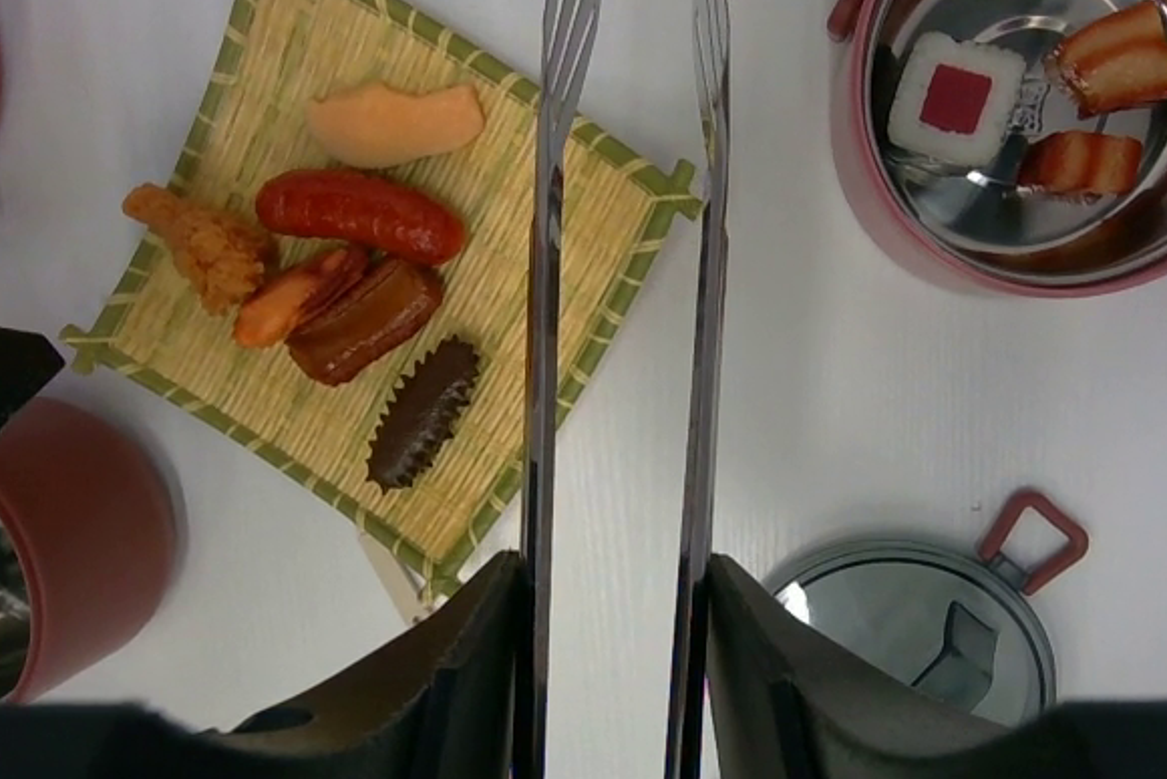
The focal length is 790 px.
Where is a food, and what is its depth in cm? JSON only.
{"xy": [375, 127], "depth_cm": 32.8}
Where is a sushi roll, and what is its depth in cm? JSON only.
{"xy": [960, 87], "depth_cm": 28.1}
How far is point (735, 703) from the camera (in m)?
0.110
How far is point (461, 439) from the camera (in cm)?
36.2
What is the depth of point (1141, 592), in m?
0.338
